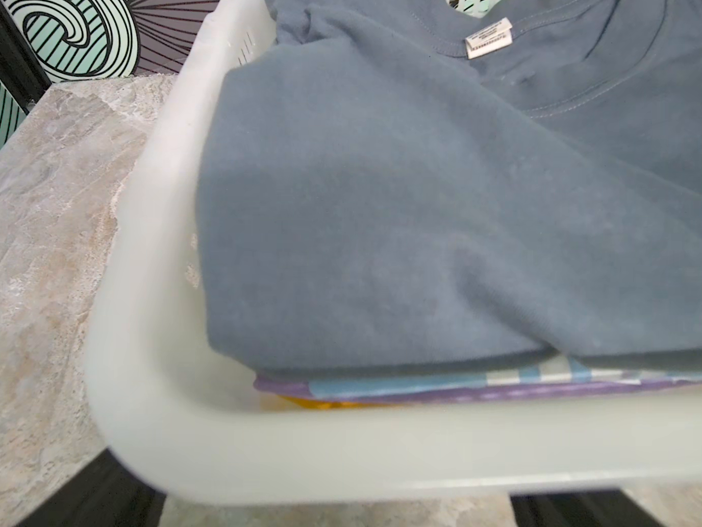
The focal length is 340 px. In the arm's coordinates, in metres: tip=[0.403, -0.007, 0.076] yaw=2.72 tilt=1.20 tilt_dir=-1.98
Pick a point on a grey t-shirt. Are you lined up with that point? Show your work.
Grey t-shirt: at (574, 194)
Spot straight below the gripper: (341, 471)
Gap right in the picture: about 0.075 m
Gap up in the picture: about 0.052 m
Picture right, in the arm's axes = (cos(yaw), sin(yaw)) = (cos(2.72), sin(2.72)) = (-0.912, 0.409)
Picture up, in the arm's axes = (-sin(yaw), cos(yaw)) = (-0.409, -0.912)
Move = gap right * picture right + gap up * picture up = 0.075 * (-0.912, 0.409) + 0.052 * (-0.409, -0.912) = (-0.090, -0.017) m
Goal = tip + move = (0.403, -0.007) + (-0.090, -0.017) = (0.313, -0.024) m
Distance to move = sqrt((-0.090)^2 + (-0.017)^2) = 0.092 m
Lined up (within 0.02 m)? 0.092 >= 0.02, so no
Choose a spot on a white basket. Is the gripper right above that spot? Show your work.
White basket: at (190, 428)
Spot straight below the gripper: (341, 471)
Gap right in the picture: about -0.025 m
Gap up in the picture: about -0.009 m, after correcting for the viewing angle (in raw pixels, the point is above the landing spot)
Picture right, in the arm's axes = (cos(yaw), sin(yaw)) = (cos(2.72), sin(2.72)) = (-0.912, 0.409)
Picture up, in the arm's axes = (-sin(yaw), cos(yaw)) = (-0.409, -0.912)
Move = gap right * picture right + gap up * picture up = -0.025 * (-0.912, 0.409) + (-0.009) * (-0.409, -0.912) = (0.026, -0.002) m
Goal = tip + move = (0.403, -0.007) + (0.026, -0.002) = (0.429, -0.009) m
Distance to move = sqrt(0.026^2 + (-0.002)^2) = 0.026 m
Lined up (within 0.02 m)? 0.026 >= 0.02, so no
